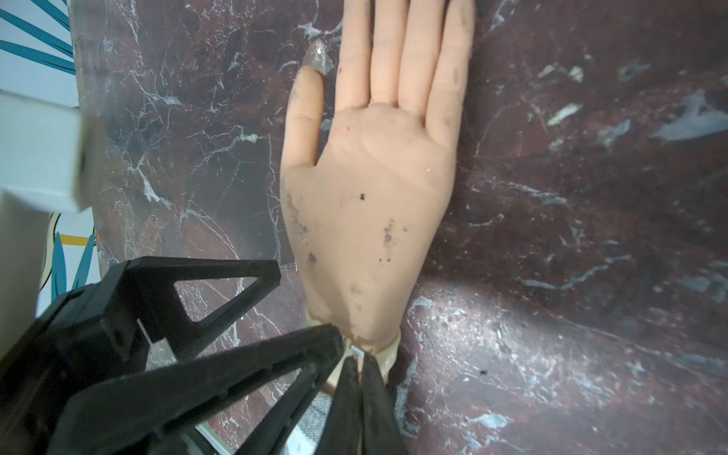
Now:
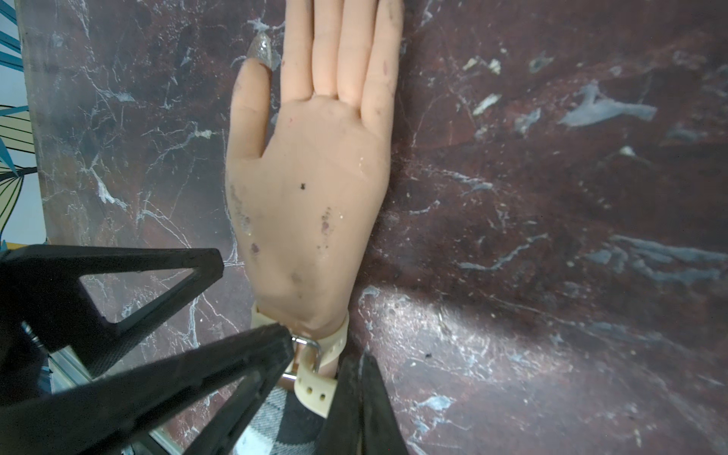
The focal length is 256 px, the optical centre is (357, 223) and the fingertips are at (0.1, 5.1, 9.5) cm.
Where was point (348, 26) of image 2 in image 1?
[414, 33]
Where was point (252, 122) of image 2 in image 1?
[307, 130]
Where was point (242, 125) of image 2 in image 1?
[298, 133]
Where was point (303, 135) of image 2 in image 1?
[362, 145]
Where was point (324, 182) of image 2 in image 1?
[386, 194]
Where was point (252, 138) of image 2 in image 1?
[307, 146]
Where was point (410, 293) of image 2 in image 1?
[465, 307]
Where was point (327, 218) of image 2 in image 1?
[390, 230]
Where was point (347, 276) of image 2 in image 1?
[406, 290]
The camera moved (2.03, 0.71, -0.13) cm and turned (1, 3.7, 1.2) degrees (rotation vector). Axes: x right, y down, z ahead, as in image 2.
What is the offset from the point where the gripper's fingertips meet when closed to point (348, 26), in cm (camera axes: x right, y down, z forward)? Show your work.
Same point in image 1: (414, 33)
Lens distortion: small
Corrected for the turn = (414, 33) rotated by (-1, -3.7, -1.2) degrees = (392, 41)
Disparity in x = 392 - 348 = 44 px
Pixels from centre = 392 - 357 = 35 px
Depth = (focal length * move right - pixels from centre * move ahead) / disparity = (256 * 2.03 - 35 * (-0.13)) / 44 = (519.68 - (-4.55)) / 44 = 524.23 / 44 = 11.9 cm
Right of the camera: about -0.4 cm
Down from the camera: about -8.5 cm
Offset = (right, down, depth) - fingertips = (-0.4, -8.5, 11.9) - (0.1, 5.1, 9.5) = (-0.5, -13.6, 2.4) cm
Would closing now pinch that exact spot? no
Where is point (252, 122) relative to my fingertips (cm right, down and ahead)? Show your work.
Same point in image 1: (307, 130)
Lens distortion: small
Corrected for the turn = (307, 130) rotated by (-1, -3.7, -1.2) degrees = (288, 135)
Disparity in x = 288 - 252 = 36 px
Pixels from centre = 288 - 357 = -69 px
Depth = (focal length * move right - pixels from centre * move ahead) / disparity = (256 * 2.03 - (-69) * (-0.13)) / 36 = (519.68 - 8.97) / 36 = 510.71 / 36 = 14.2 cm
Right of the camera: about -5.8 cm
Down from the camera: about -5.2 cm
Offset = (right, down, depth) - fingertips = (-5.8, -5.2, 14.2) - (0.1, 5.1, 9.5) = (-5.9, -10.3, 4.7) cm
Would closing now pinch that exact spot? no
